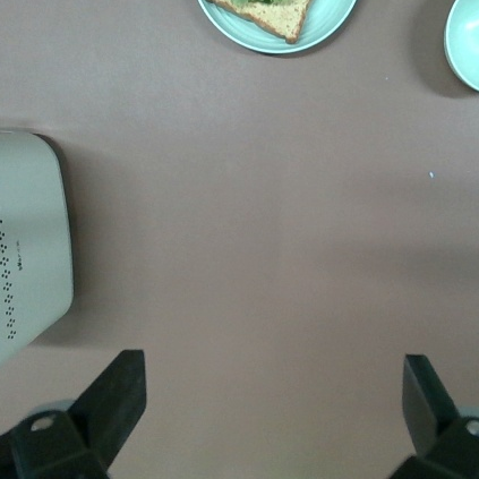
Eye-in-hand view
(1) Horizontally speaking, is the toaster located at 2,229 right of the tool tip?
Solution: no
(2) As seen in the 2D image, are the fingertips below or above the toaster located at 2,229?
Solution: below
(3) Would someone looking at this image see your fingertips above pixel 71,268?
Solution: no
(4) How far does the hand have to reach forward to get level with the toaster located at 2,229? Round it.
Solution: ~27 cm
